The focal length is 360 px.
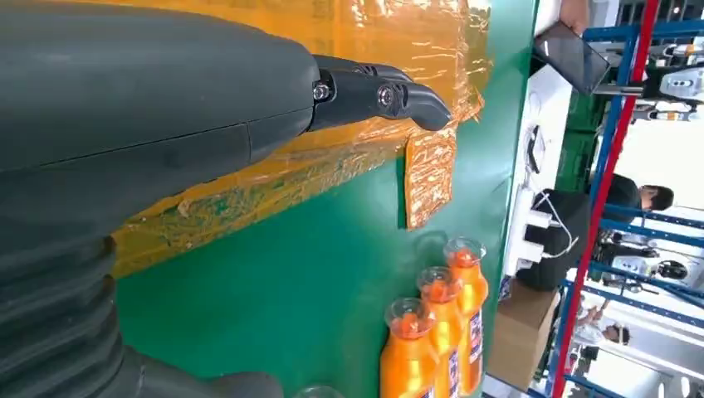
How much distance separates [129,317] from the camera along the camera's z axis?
0.209 meters

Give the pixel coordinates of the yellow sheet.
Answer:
[390, 50]

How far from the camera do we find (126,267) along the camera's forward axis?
202mm
